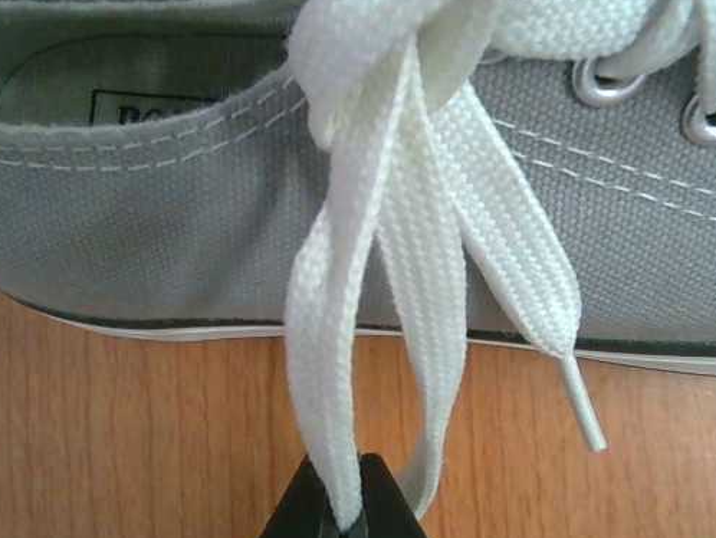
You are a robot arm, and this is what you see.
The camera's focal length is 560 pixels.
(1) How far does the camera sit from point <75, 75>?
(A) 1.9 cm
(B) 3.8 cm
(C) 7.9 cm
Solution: C
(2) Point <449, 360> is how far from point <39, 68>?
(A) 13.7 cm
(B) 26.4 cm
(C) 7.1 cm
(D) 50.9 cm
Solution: C
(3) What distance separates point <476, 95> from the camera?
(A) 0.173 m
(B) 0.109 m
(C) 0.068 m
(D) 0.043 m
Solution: C
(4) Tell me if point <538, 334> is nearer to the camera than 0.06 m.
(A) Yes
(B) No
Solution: B
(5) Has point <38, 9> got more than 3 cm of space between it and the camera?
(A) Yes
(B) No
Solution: A
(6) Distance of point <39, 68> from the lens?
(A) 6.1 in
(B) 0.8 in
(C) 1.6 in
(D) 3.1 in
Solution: D
